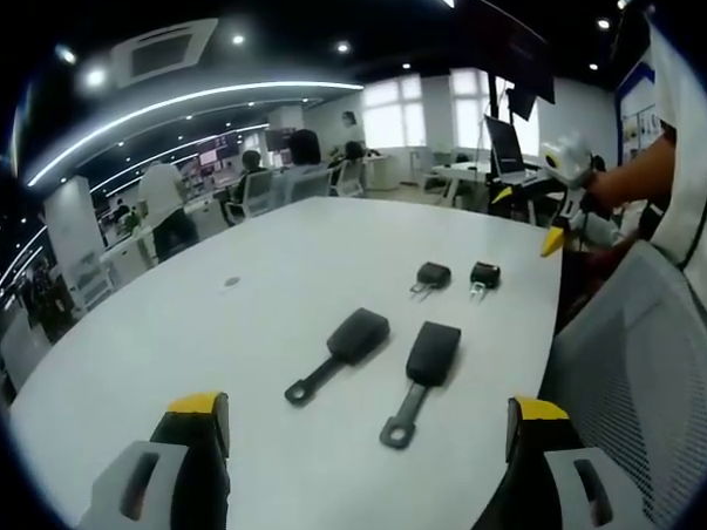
The image puts point (529, 97) at a depth of 105.0 cm.
From where the picture was taken, point (545, 131) is about 250.1 cm away.
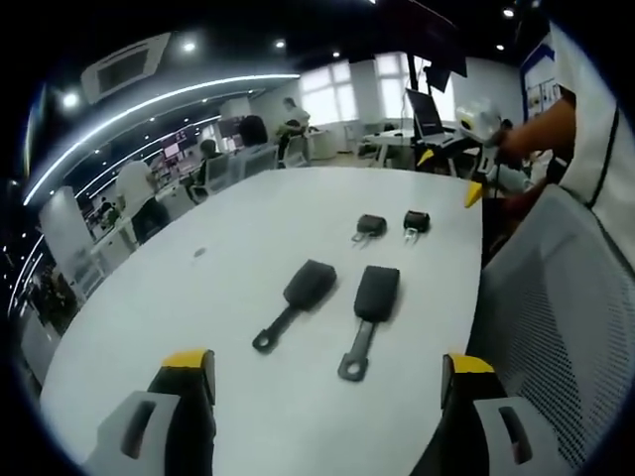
The image puts point (166, 348) at a depth of 23.3 cm.
From where the picture was taken, point (326, 224) is about 46.5 cm away.
